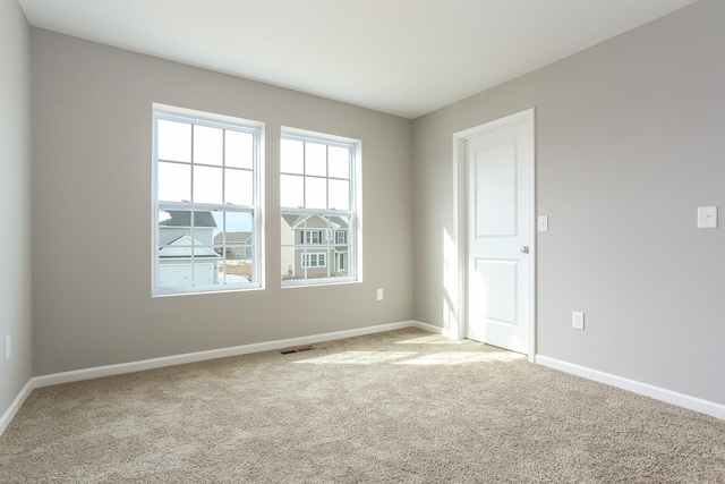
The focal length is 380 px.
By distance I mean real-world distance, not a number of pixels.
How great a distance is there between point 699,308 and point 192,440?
3.01 metres

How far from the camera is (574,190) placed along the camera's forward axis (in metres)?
2.99

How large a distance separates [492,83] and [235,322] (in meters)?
3.21

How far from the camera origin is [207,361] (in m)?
3.29

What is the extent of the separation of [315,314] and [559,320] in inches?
87.9

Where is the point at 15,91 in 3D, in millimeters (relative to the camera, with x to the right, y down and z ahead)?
(-2093, -908, 2320)

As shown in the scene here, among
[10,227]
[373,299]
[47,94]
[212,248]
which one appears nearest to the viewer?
[10,227]

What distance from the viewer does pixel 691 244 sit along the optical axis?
238cm

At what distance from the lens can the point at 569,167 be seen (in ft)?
9.93

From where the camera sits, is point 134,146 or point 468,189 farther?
point 468,189

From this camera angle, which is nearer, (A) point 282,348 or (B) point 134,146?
(B) point 134,146

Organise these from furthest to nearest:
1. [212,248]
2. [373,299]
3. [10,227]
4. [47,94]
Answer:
[373,299] → [212,248] → [47,94] → [10,227]

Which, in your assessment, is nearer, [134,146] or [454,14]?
[454,14]

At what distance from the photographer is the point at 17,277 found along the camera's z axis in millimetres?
2369

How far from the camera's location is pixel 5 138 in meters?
2.15

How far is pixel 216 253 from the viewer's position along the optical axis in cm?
351

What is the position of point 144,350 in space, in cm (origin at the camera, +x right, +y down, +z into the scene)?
(-173, 87, 306)

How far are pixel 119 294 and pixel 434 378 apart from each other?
249 centimetres

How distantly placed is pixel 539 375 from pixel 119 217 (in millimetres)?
3448

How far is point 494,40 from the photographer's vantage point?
9.20ft

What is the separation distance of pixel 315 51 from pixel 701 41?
8.27 feet

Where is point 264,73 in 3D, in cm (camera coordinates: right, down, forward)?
(-87, -149, 340)

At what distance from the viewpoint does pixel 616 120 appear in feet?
8.98
